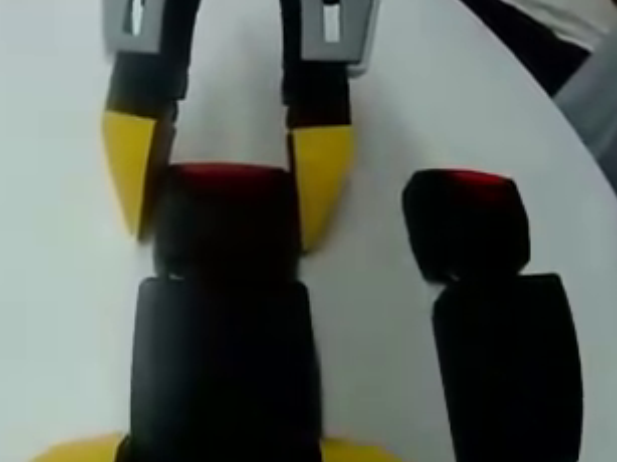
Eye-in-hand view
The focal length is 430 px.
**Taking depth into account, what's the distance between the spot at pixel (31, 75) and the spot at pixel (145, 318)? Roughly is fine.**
0.21 m.

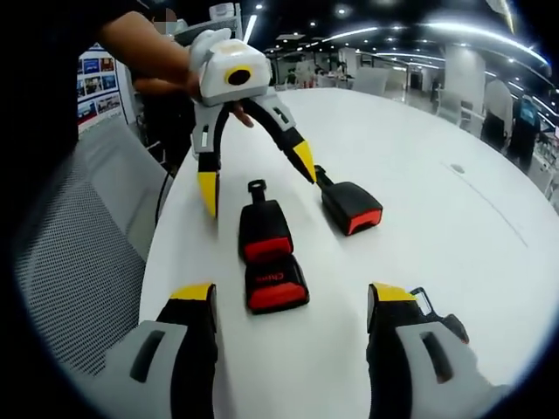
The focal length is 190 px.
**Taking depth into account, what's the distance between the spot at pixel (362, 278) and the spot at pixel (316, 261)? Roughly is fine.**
0.05 m.

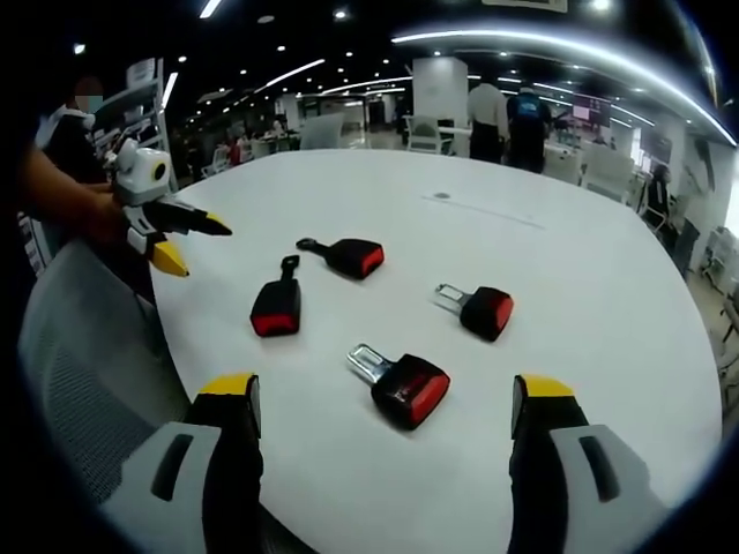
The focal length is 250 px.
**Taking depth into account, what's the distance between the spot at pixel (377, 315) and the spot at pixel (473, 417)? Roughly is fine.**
0.15 m.

